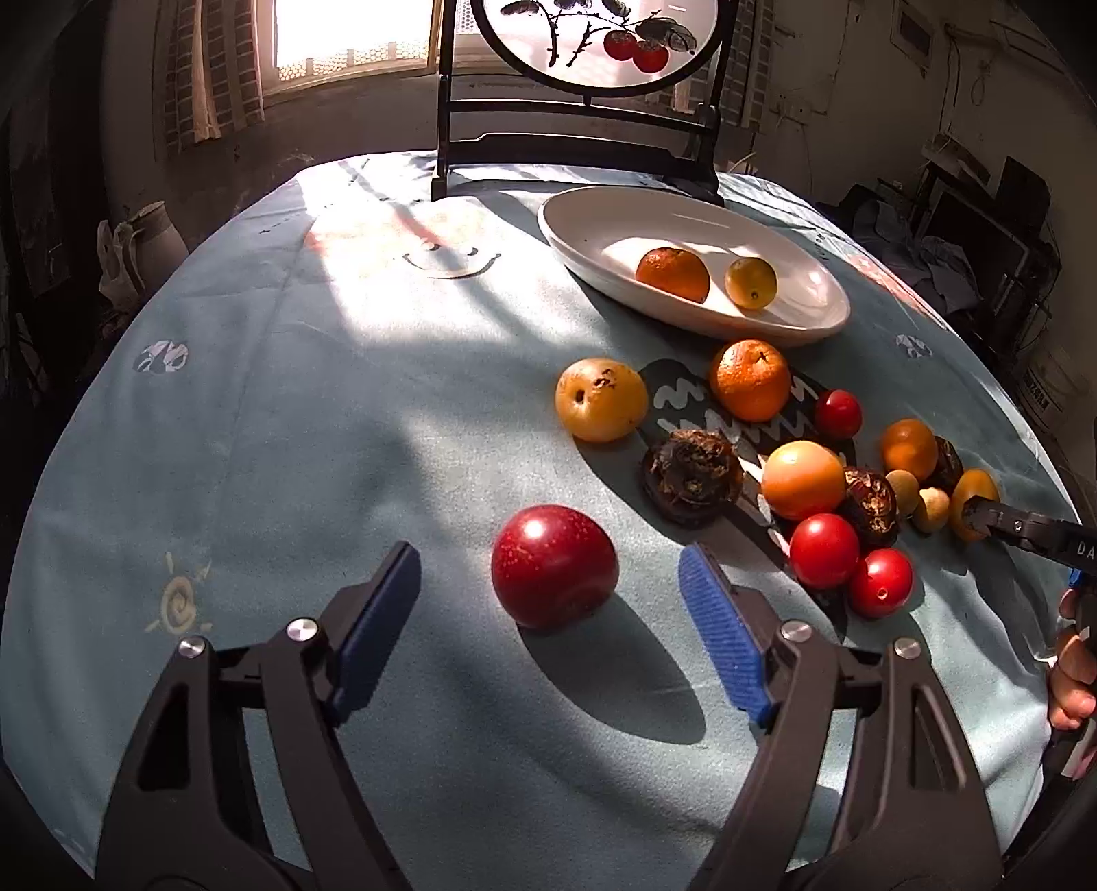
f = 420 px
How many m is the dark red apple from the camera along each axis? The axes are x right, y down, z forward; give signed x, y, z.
(0.002, 0.039, 0.112)
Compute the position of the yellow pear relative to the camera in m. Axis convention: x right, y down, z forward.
(0.021, -0.014, 0.167)
